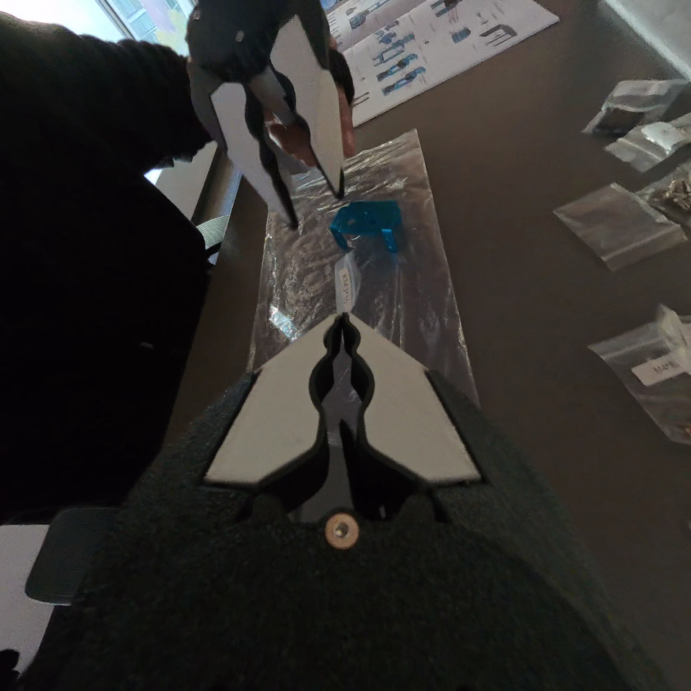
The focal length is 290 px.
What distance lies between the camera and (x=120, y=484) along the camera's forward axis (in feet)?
1.095

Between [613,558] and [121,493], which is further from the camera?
[121,493]

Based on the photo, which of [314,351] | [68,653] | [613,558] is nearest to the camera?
[68,653]

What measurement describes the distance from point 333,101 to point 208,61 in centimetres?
9.1

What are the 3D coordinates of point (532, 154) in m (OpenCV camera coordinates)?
(0.150, -0.153, 0.233)

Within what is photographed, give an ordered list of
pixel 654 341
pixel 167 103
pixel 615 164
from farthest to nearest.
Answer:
1. pixel 167 103
2. pixel 615 164
3. pixel 654 341

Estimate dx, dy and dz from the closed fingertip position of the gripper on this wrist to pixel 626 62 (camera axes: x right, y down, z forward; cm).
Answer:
(22.9, -21.5, 8.4)

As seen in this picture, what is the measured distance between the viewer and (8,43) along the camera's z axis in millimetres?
256

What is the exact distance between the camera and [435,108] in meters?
0.306

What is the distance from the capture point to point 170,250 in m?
0.380

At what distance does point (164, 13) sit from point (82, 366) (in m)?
3.651

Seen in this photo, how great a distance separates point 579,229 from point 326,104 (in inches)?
7.00

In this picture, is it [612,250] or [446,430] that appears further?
[612,250]

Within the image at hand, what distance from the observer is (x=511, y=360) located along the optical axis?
17.5 cm

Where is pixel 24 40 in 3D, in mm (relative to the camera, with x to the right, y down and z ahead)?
(-297, -282, 268)

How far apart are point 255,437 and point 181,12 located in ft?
13.501

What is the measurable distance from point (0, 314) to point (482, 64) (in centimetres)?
50.5

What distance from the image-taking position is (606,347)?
0.520ft

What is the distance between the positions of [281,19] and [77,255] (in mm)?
269

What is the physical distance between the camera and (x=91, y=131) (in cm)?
30.9

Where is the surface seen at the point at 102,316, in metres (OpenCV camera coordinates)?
(-0.250, -0.030, 0.298)

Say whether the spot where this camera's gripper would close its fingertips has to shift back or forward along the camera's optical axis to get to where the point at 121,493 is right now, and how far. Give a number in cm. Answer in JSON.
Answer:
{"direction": "forward", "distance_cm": 18.7}

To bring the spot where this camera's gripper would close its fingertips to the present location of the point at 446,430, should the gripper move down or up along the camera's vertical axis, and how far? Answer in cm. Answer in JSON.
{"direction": "down", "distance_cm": 3.7}

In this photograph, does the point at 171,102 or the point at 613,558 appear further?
the point at 171,102

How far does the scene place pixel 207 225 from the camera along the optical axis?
2.089 feet

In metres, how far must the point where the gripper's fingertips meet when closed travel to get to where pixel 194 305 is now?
0.328

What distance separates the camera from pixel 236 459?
6.8 cm
